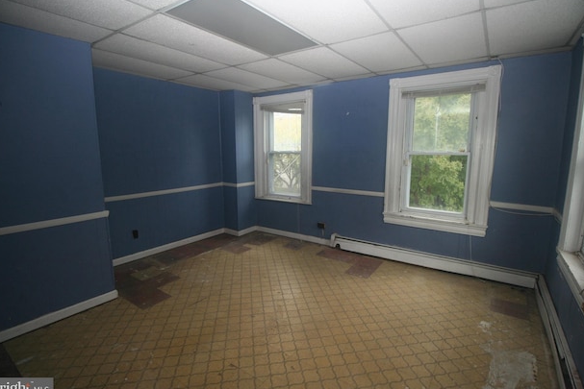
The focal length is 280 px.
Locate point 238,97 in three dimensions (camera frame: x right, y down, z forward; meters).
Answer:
(-0.89, -1.60, 4.60)

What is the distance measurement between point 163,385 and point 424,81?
385 centimetres

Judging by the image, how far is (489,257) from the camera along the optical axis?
125 inches

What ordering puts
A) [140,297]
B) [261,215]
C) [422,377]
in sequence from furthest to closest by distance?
[261,215], [140,297], [422,377]

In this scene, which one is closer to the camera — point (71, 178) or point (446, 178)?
point (71, 178)

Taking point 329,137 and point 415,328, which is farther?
point 329,137

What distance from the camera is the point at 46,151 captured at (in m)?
2.38

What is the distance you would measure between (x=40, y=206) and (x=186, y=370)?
72.4 inches

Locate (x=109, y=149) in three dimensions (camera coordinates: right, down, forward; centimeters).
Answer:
(-227, -56, 348)

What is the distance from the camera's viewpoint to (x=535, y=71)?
274 centimetres

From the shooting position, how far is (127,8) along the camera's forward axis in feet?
6.21

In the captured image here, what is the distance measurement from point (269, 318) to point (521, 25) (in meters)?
3.13

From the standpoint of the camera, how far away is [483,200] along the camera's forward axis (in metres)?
3.11

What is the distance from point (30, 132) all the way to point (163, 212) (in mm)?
2000

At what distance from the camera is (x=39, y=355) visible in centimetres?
208

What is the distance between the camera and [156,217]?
404 cm

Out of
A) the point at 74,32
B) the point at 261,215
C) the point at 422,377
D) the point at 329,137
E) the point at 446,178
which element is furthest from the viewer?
the point at 261,215

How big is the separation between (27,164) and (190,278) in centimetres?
187

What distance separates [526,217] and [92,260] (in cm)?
447

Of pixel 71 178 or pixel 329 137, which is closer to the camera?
pixel 71 178

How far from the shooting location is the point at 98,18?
2048mm

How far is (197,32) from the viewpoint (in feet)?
7.44

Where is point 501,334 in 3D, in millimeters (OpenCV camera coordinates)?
(1726, 1154, 2269)
